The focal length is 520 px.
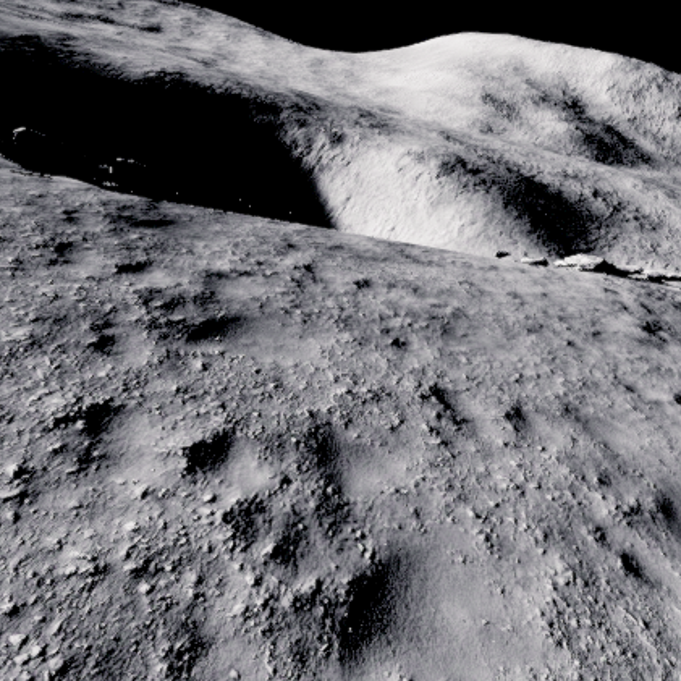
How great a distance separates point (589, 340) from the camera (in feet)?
34.7

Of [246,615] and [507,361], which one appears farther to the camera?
[507,361]

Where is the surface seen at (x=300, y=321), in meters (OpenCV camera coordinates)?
(-0.60, -0.26, 7.61)

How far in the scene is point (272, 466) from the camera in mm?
4661

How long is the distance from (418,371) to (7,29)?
10254 centimetres

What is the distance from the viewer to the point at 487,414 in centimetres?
666

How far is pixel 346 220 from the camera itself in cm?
8055

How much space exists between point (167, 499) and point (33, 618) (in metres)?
1.25

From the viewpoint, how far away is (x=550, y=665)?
11.8ft

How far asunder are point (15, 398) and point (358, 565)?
3351mm

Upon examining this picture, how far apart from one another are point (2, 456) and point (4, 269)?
362 cm

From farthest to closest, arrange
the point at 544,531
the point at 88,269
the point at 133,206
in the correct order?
the point at 133,206, the point at 88,269, the point at 544,531

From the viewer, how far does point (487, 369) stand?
26.0 feet

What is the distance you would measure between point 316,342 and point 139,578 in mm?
4267

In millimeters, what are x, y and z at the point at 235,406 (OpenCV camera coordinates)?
(-1101, 704, 5318)

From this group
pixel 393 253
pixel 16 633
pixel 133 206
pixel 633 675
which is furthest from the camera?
pixel 393 253

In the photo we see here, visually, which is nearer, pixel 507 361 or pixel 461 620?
pixel 461 620

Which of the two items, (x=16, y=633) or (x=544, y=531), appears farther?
(x=544, y=531)

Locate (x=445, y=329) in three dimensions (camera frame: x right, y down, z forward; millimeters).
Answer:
(1776, -161, 8930)

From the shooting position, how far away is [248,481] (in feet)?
14.5

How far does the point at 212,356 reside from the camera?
6070 millimetres

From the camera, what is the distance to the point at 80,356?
5340mm

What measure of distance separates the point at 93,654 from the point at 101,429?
81.4 inches
